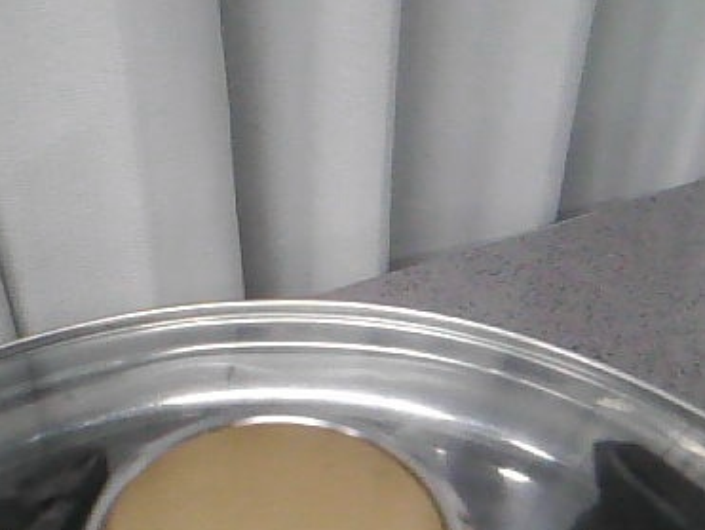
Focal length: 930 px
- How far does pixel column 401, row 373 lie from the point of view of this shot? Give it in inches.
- Pixel column 401, row 373 sits about 8 inches away.
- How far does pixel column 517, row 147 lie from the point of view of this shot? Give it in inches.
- Pixel column 517, row 147 sits about 21 inches away.
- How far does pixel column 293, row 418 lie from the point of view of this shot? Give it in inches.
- Pixel column 293, row 418 sits about 4 inches away.
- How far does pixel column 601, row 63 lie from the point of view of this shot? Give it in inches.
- Pixel column 601, row 63 sits about 21 inches away.
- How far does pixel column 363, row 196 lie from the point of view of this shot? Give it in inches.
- Pixel column 363, row 196 sits about 19 inches away.
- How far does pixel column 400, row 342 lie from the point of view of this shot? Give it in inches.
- Pixel column 400, row 342 sits about 9 inches away.
